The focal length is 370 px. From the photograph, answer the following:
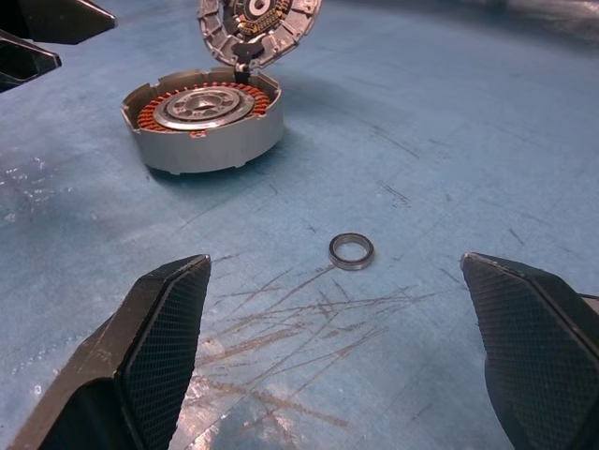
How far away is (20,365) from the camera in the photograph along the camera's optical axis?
138 millimetres

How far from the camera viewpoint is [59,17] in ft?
0.689

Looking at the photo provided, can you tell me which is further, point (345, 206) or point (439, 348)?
point (345, 206)

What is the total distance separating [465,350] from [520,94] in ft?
0.809

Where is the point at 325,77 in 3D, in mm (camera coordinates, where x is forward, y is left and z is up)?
(327, -26, 133)

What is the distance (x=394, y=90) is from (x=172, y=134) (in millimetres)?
194

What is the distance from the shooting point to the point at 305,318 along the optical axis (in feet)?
0.490

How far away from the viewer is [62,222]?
0.639ft

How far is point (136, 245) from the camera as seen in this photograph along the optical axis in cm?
18.1

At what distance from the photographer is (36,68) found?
160 mm

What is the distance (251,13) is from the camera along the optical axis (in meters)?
0.259

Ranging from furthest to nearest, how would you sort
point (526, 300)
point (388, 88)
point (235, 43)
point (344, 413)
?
point (388, 88) > point (235, 43) > point (344, 413) > point (526, 300)

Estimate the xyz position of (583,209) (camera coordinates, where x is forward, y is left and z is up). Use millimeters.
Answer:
(193, -151, 10)

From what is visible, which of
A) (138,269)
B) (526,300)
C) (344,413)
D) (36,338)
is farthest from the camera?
(138,269)

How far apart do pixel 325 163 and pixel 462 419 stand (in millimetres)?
154

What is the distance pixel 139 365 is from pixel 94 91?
327mm

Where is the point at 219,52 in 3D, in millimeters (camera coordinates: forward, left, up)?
(262, 54, 125)

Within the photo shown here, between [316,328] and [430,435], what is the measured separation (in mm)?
52

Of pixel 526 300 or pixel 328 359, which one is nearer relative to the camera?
pixel 526 300

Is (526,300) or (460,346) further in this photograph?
(460,346)

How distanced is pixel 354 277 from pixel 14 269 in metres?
0.158

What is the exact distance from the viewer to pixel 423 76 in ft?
1.063

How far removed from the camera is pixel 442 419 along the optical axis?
0.396ft
